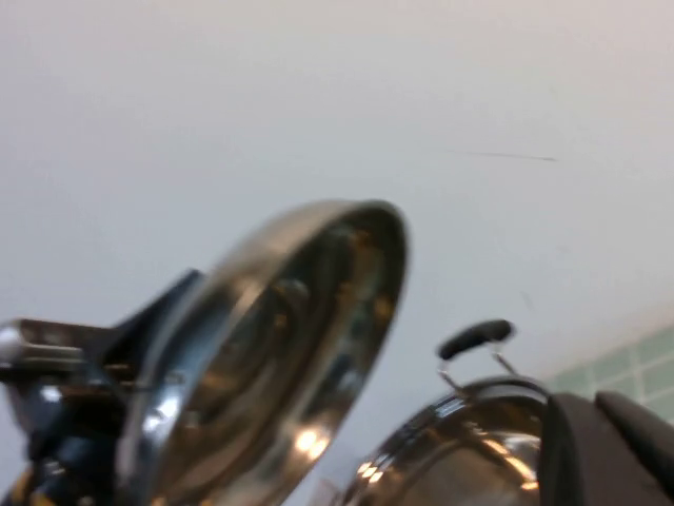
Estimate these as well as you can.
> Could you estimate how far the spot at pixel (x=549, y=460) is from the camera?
I'd estimate 11.3 cm.
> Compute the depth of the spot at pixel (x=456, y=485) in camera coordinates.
I'd estimate 56.4 cm.
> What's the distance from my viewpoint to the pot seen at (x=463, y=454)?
Approximately 56.4 cm.
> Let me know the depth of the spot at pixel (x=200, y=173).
About 74.5 cm.
